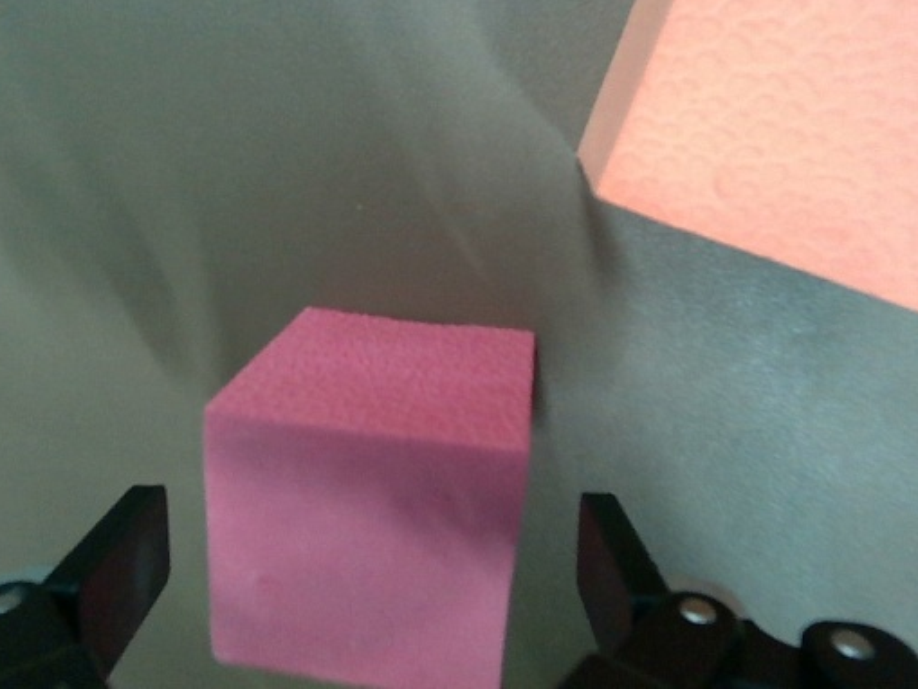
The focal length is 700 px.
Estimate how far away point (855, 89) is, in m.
0.094
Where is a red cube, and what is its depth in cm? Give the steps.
Location: (370, 518)
Edges: (206, 482), (520, 517)
Apparent size = √((520 − 206)² + (517 − 482)²) = 316 px
Real size ≈ 5.9 cm
Depth = focal length × real size / apparent size = 700 × 5.9 / 316 = 13.1 cm
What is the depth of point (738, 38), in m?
0.095
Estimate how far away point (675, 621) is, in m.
0.103
